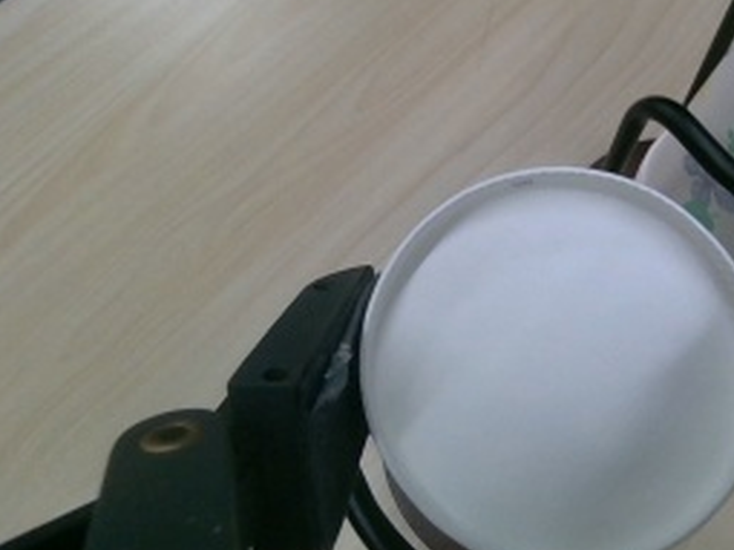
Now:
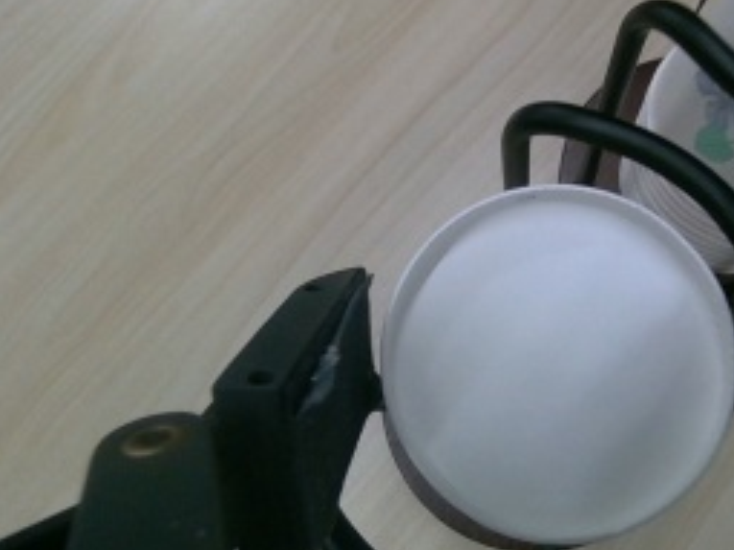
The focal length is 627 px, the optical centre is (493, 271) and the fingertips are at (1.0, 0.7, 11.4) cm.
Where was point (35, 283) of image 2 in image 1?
[57, 303]
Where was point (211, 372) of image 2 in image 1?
[225, 374]
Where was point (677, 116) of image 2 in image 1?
[667, 189]
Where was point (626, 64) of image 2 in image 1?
[626, 146]
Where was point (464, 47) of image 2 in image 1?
[476, 115]
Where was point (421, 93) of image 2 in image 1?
[435, 153]
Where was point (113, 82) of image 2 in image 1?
[150, 122]
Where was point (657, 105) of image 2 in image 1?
[649, 177]
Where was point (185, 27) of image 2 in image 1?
[222, 78]
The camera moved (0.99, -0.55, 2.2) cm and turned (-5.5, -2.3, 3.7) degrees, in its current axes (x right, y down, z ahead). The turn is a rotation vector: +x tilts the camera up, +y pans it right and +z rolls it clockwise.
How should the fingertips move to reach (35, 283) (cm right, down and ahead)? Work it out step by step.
Match in image 1: (57, 303)
Lens distortion: small
Corrected for the turn = (57, 303) rotated by (5.5, 2.3, -3.7) degrees = (95, 269)
Disparity in x = 95 - 35 = 60 px
Pixels from centre = 95 - 493 = -398 px
Depth = (focal length * move right - pixels from centre * move ahead) / disparity = (627 * 0.99 - (-398) * 2.2) / 60 = (620.73 - (-875.6)) / 60 = 1496.33 / 60 = 24.9 cm
Right of the camera = (x - centre x) * depth / focal length = (35 - 493) * 24.9 / 627 = -18.2 cm
Down from the camera = (y - centre y) * depth / focal length = (283 - 271) * 24.9 / 627 = 0.5 cm
Offset = (right, down, depth) - fingertips = (-18.2, 0.5, 24.9) - (1.0, 0.7, 11.4) = (-19.2, -0.2, 13.5) cm
Between the fingers? no
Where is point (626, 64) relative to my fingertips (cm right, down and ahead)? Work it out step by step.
Match in image 1: (626, 146)
Lens distortion: small
Corrected for the turn = (626, 146) rotated by (5.5, 2.3, -3.7) degrees = (646, 71)
Disparity in x = 646 - 626 = 20 px
Pixels from centre = 646 - 493 = 153 px
Depth = (focal length * move right - pixels from centre * move ahead) / disparity = (627 * 0.99 - 153 * 2.2) / 20 = (620.73 - 336.6) / 20 = 284.13 / 20 = 14.2 cm
Right of the camera = (x - centre x) * depth / focal length = (626 - 493) * 14.2 / 627 = 3.0 cm
Down from the camera = (y - centre y) * depth / focal length = (64 - 271) * 14.2 / 627 = -4.7 cm
Offset = (right, down, depth) - fingertips = (3.0, -4.7, 14.2) - (1.0, 0.7, 11.4) = (2.0, -5.4, 2.8) cm
Between the fingers? no
